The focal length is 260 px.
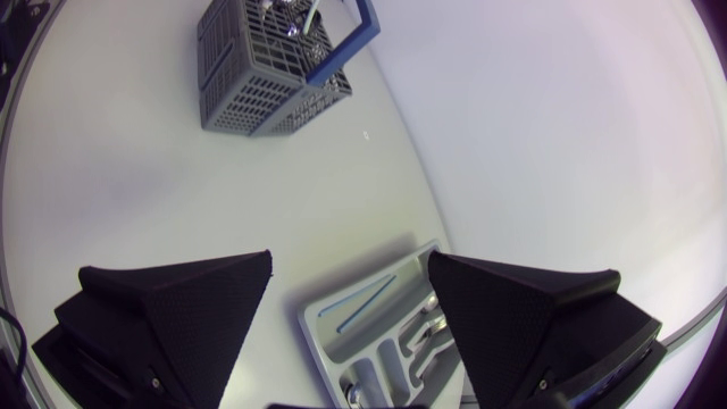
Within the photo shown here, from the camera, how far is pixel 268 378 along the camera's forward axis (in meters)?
0.208

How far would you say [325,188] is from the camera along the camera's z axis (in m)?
0.389

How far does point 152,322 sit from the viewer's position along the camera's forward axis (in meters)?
0.035

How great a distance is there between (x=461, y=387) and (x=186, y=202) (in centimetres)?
75.9

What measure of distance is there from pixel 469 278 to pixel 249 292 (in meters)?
0.073

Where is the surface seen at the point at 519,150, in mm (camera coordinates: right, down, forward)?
(461, -113, 602)

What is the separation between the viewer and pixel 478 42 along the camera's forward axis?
62.2 centimetres

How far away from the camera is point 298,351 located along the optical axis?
0.250 meters

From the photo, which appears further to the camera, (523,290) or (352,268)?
(352,268)

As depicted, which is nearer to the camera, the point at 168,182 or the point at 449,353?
the point at 168,182

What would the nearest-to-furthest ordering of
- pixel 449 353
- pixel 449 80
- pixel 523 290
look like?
pixel 523 290 → pixel 449 353 → pixel 449 80

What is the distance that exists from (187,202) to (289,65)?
16.8 centimetres

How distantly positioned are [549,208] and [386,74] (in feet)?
2.169

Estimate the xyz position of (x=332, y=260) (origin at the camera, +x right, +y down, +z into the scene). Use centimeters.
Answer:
(-2.9, 9.5, 34.6)

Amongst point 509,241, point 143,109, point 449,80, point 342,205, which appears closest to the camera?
point 143,109

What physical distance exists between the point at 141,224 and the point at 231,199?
0.106m

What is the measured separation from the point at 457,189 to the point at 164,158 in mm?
709

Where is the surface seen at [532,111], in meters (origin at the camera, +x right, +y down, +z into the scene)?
(0.497, -0.221, 0.567)

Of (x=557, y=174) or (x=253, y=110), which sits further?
(x=557, y=174)

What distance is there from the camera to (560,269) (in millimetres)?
539

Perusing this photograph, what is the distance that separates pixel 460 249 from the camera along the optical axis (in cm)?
72.1

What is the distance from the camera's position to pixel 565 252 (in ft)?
1.745

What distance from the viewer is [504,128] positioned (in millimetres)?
620
